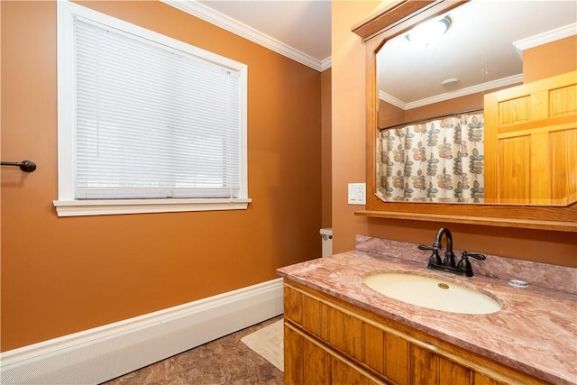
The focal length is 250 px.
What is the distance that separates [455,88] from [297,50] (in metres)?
1.76

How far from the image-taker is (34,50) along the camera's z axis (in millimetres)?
1336

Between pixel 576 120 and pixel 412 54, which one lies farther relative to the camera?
pixel 412 54

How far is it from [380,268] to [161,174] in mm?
1531

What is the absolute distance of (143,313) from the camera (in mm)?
1668

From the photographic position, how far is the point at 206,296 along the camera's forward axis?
195 centimetres

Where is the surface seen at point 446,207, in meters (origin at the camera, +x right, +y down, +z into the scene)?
(0.72, 0.07, 1.13)

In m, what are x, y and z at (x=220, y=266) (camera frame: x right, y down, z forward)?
(-0.55, 0.60, 2.03)

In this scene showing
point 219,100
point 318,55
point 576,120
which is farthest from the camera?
point 318,55

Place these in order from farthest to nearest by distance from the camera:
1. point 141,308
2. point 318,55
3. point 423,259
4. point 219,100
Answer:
point 318,55 → point 219,100 → point 141,308 → point 423,259

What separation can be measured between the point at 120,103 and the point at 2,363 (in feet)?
4.97

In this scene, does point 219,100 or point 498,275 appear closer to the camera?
point 498,275

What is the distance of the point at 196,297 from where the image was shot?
1.90m

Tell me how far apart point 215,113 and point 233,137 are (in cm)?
24

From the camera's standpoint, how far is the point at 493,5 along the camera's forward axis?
102 cm

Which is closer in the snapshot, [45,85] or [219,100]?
[45,85]

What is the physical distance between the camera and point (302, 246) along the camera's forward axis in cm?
259

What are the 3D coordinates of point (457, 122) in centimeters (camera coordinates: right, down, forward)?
(77, -32, 113)

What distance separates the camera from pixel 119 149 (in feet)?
5.22

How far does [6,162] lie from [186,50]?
1.26m

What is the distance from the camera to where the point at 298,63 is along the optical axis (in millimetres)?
2561

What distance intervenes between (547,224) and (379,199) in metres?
0.65

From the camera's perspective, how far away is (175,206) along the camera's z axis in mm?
1804
